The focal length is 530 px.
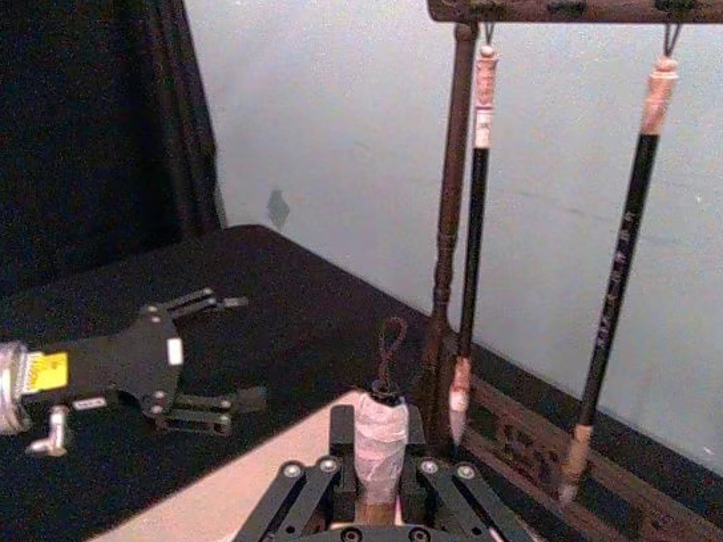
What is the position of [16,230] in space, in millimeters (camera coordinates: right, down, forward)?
(-508, -60, 753)

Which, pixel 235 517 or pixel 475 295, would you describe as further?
pixel 235 517

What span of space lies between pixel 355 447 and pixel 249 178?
30.20 inches

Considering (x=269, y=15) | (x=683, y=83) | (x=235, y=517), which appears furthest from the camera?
(x=269, y=15)

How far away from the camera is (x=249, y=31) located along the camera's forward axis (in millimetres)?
702

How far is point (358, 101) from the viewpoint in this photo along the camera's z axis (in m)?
0.591

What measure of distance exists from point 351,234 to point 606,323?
18.58 inches

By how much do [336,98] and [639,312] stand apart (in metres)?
0.398

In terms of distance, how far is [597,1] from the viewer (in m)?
0.210

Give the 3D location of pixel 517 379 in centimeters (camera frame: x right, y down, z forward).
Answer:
(15.3, 10.6, 51.9)

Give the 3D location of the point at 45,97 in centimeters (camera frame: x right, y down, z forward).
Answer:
(-45.8, -25.2, 73.6)

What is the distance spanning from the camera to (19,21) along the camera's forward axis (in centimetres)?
68.9

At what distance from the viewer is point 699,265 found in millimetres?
373

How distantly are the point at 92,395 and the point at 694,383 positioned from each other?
1.419 feet

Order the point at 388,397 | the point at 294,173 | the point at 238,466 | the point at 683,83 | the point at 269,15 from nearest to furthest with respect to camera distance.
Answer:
the point at 388,397 < the point at 683,83 < the point at 238,466 < the point at 269,15 < the point at 294,173

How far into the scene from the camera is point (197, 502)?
40.1 centimetres

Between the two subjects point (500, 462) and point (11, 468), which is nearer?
point (500, 462)

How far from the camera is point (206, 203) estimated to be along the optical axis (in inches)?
37.33

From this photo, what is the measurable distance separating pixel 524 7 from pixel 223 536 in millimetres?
382

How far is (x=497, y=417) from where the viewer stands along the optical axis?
0.370 m

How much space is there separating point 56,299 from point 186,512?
43.4 cm

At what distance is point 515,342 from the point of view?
53.8cm

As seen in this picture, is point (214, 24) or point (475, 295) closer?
point (475, 295)
